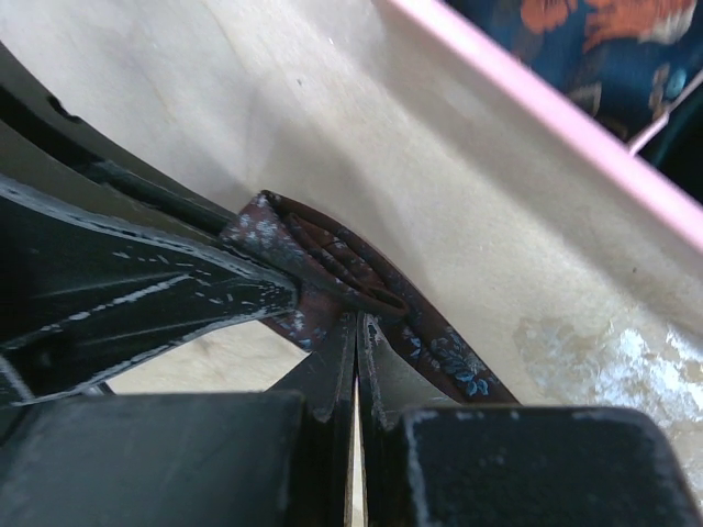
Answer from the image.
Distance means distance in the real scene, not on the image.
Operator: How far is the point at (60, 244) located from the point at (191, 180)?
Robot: 4.3 inches.
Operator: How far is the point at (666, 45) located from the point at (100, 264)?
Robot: 5.1 inches.
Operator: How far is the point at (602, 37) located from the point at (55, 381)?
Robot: 6.1 inches.
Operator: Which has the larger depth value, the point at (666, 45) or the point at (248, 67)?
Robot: The point at (248, 67).
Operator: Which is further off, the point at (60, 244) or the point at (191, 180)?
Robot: The point at (191, 180).
